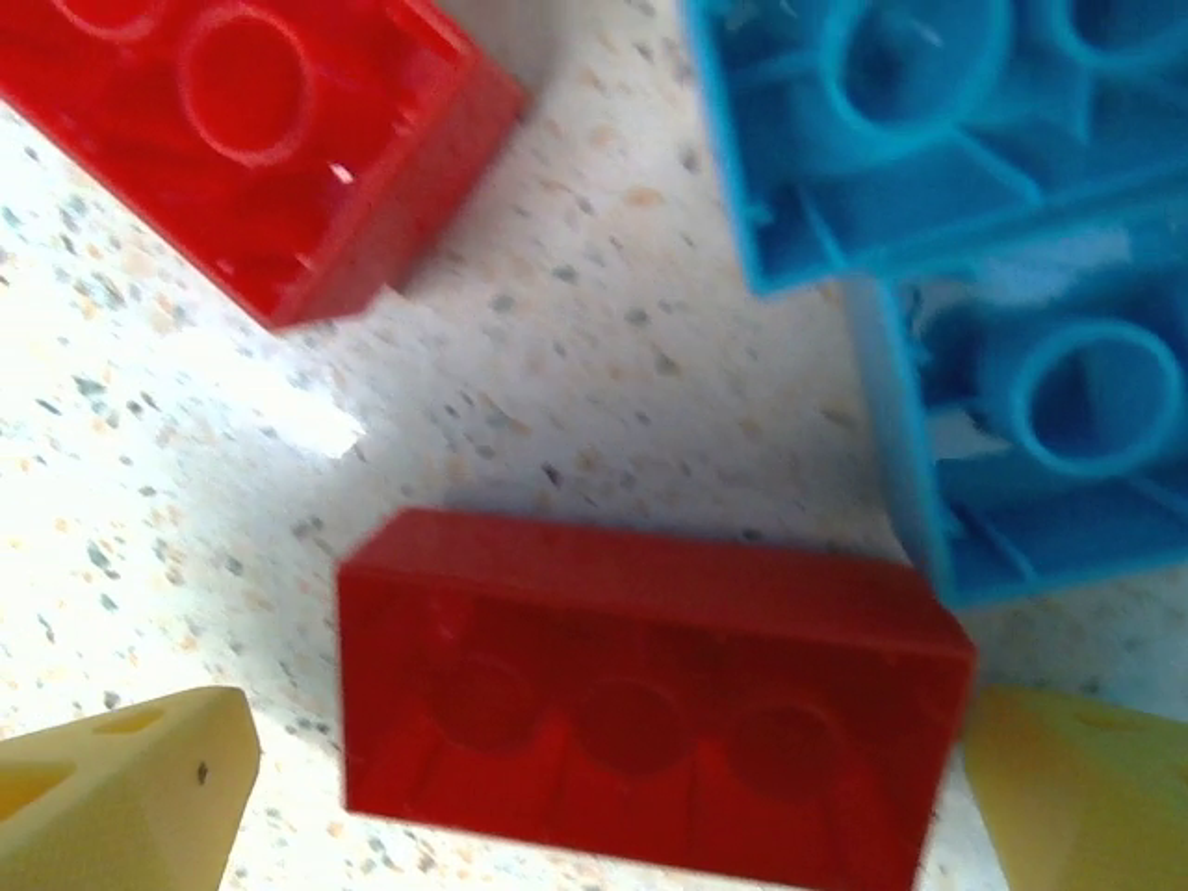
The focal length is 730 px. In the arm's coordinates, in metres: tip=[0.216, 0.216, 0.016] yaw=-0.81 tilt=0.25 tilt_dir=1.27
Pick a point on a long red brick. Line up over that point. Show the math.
Long red brick: at (650, 717)
Where the gripper would land: (607, 722)
Offset right in the picture: about 0.006 m
Offset up in the picture: about 0.009 m
Picture right, in the arm's axes = (cos(yaw), sin(yaw)) = (cos(-0.81), sin(-0.81)) = (0.689, -0.724)
Picture up, in the arm's axes = (-sin(yaw), cos(yaw)) = (0.724, 0.689)
Move = offset right * picture right + offset up * picture up = 0.006 * (0.689, -0.724) + 0.009 * (0.724, 0.689) = (0.011, 0.002) m
Target = tip + move = (0.216, 0.216) + (0.011, 0.002) = (0.227, 0.218) m
Distance to move = sqrt(0.011^2 + 0.002^2) = 0.011 m
Lined up before the move (within 0.02 m)? 0.011 < 0.02, so yes
